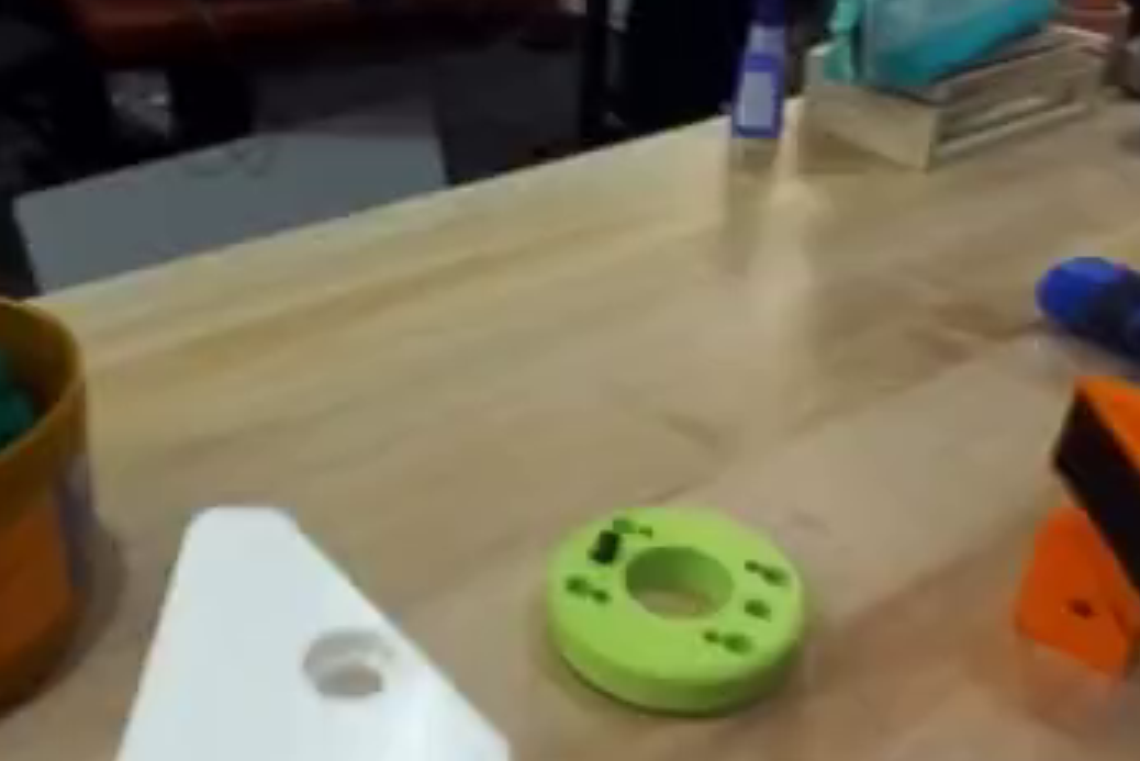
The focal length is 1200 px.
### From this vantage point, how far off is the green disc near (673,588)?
Around 44 cm.

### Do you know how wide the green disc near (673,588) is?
Around 9 cm.

